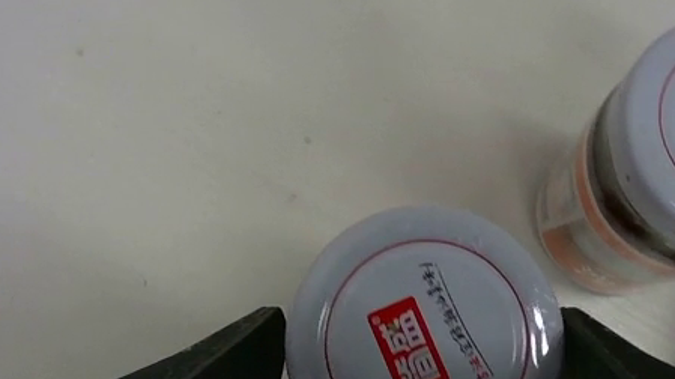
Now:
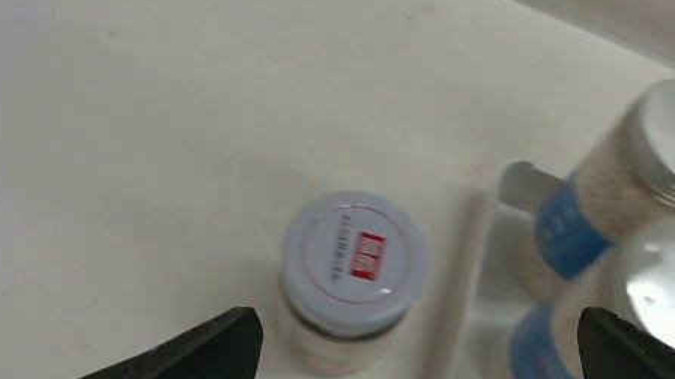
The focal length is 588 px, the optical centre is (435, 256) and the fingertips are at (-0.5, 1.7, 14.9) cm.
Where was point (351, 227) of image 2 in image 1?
out of view
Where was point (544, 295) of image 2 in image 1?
out of view
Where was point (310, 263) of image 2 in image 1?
[670, 126]
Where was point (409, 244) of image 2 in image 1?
out of view
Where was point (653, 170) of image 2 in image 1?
out of view
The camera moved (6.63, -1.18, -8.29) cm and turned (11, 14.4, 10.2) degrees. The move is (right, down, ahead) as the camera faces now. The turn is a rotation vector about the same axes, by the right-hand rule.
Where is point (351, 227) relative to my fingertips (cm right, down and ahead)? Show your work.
Match in image 1: out of view, so can't triangulate
Depth by eye: about 24.8 cm
Right of the camera = (x - centre x) * depth / focal length = (351 - 435) * 24.8 / 588 = -3.5 cm
Down from the camera = (y - centre y) * depth / focal length = (227 - 256) * 24.8 / 588 = -1.2 cm
Offset = (right, down, depth) - fingertips = (-3.5, -1.2, 24.8) - (-0.5, 1.7, 14.9) = (-3.0, -2.9, 9.9) cm
Is that point where the fingertips would close? no
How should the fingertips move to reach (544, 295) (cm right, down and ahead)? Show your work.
Match in image 1: out of view, so can't triangulate
Depth by eye: about 35.2 cm
Right of the camera = (x - centre x) * depth / focal length = (544 - 435) * 35.2 / 588 = 6.5 cm
Down from the camera = (y - centre y) * depth / focal length = (295 - 256) * 35.2 / 588 = 2.3 cm
Offset = (right, down, depth) - fingertips = (6.5, 2.3, 35.2) - (-0.5, 1.7, 14.9) = (7.0, 0.6, 20.3) cm
Is that point where the fingertips would close? no
